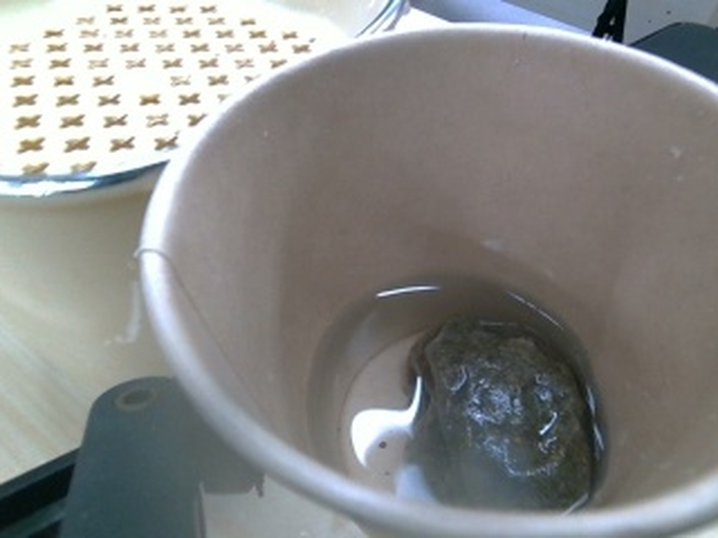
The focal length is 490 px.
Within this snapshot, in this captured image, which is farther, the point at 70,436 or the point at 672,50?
the point at 672,50

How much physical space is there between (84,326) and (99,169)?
11.2 centimetres

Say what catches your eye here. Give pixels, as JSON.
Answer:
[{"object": "paper cup", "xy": [508, 279]}]

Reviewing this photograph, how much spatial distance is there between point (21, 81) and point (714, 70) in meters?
1.06

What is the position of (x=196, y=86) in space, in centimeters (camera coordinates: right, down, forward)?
(-4.9, -5.5, 15.1)

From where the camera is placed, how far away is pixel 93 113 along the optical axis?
14.3 cm

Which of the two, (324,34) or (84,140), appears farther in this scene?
(324,34)

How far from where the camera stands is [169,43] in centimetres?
16.8

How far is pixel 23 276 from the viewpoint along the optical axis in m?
0.23

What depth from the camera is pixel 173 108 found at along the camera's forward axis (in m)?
0.14

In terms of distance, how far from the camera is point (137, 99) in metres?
0.15

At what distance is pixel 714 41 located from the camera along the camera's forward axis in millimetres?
913

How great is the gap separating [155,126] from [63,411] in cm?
12.1

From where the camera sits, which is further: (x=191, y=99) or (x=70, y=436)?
(x=70, y=436)

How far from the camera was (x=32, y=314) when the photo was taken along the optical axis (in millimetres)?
222

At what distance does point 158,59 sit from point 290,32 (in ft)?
0.15

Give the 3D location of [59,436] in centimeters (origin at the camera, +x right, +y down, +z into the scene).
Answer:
(-10.9, 6.1, 18.7)

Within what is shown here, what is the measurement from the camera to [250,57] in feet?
0.53
